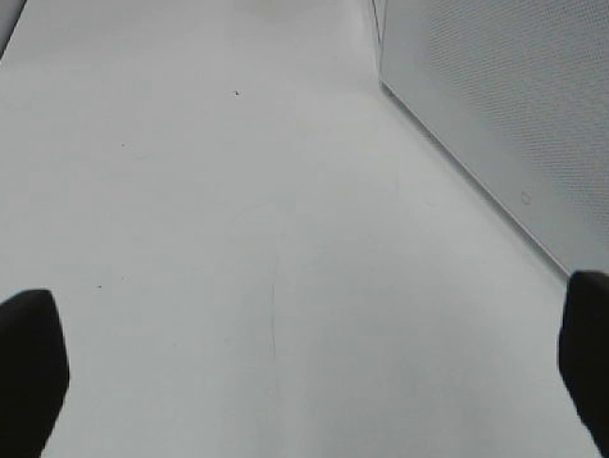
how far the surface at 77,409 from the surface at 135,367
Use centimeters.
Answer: 3.8
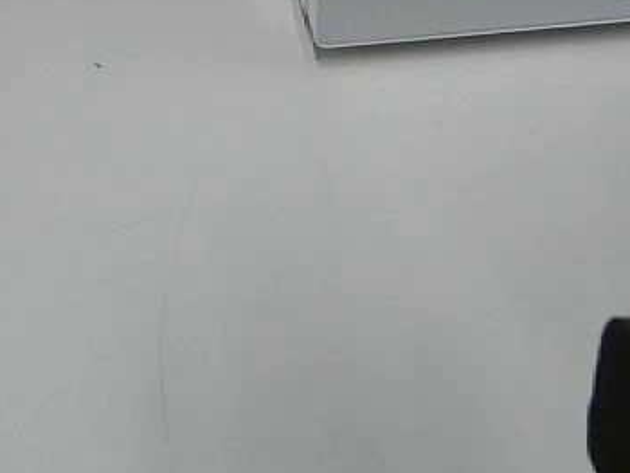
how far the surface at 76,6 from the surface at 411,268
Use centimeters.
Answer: 29.0
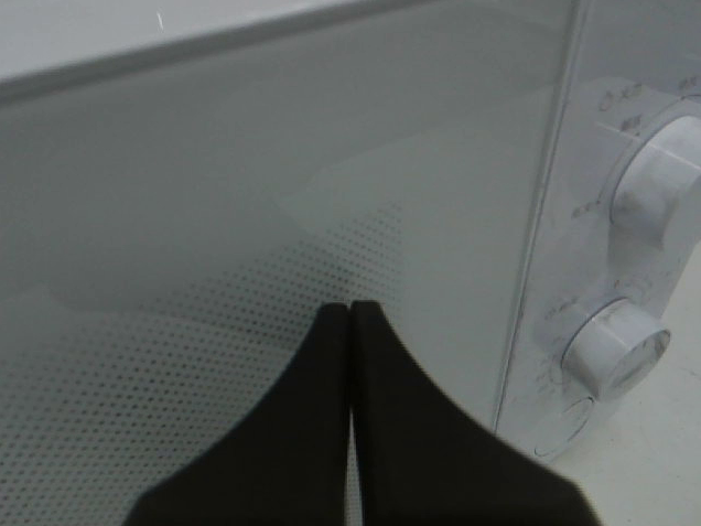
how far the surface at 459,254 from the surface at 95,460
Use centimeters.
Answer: 9.3
